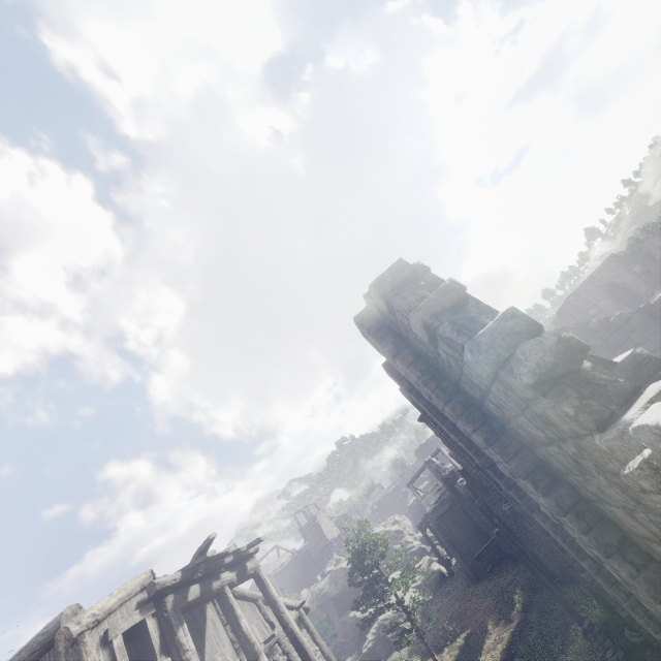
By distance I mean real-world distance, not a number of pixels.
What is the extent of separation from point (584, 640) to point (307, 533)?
133 feet

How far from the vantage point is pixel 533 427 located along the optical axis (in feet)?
14.0

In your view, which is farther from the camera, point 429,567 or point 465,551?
point 429,567

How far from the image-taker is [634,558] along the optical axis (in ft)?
15.2

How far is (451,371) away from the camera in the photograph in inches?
218

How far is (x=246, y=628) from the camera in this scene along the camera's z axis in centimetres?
966

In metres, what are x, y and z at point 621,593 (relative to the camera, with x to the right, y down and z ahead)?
(6.65, 6.01, 7.56)

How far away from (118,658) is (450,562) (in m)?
34.2

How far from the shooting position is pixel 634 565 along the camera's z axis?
461 cm

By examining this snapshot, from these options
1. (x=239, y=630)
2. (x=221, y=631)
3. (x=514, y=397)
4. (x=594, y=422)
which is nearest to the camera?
(x=594, y=422)

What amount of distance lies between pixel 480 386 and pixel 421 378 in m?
1.72

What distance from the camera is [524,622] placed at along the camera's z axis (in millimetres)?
16734

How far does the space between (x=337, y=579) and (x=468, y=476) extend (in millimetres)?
24436

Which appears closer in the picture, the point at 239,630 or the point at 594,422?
the point at 594,422

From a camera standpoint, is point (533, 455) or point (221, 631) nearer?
point (533, 455)

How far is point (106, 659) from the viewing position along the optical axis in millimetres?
6730

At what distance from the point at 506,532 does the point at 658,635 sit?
13420 mm

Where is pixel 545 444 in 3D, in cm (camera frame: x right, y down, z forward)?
(289, 153, 443)

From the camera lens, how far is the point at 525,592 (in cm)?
1817

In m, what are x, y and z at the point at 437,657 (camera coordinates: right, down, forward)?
(6.47, 19.80, 20.02)

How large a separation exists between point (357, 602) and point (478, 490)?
10.4 meters

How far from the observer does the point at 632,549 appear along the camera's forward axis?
468 centimetres

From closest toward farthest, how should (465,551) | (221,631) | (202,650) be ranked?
(202,650), (221,631), (465,551)
